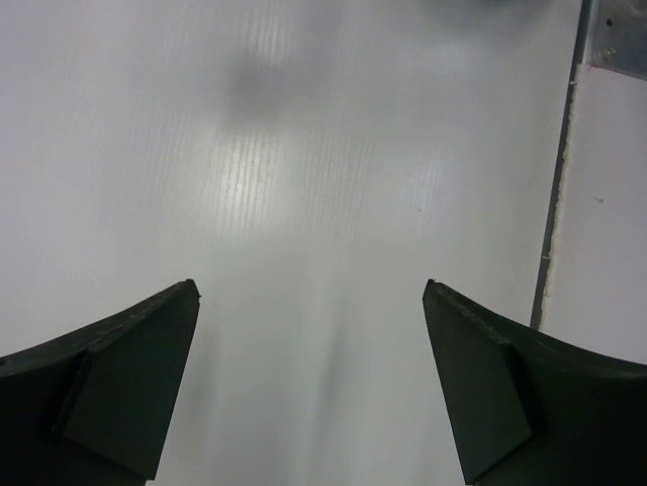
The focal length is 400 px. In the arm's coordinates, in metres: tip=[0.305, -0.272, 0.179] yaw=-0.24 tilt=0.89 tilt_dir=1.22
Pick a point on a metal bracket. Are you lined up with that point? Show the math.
Metal bracket: pixel (619, 34)
Going straight down, the gripper lands at: (287, 269)
Gap right in the picture: about 0.306 m
Gap up in the picture: about 0.214 m
Picture right, in the arm's axes = (cos(yaw), sin(yaw)) = (cos(-0.24), sin(-0.24)) = (0.971, -0.238)
Picture up, in the arm's axes = (-sin(yaw), cos(yaw)) = (0.238, 0.971)
Move = gap right * picture right + gap up * picture up = 0.306 * (0.971, -0.238) + 0.214 * (0.238, 0.971) = (0.348, 0.135) m
Target = tip + move = (0.305, -0.272) + (0.348, 0.135) = (0.653, -0.137) m
Length of the move = sqrt(0.348^2 + 0.135^2) = 0.373 m
Lined up (within 0.02 m)? 0.373 >= 0.02, so no
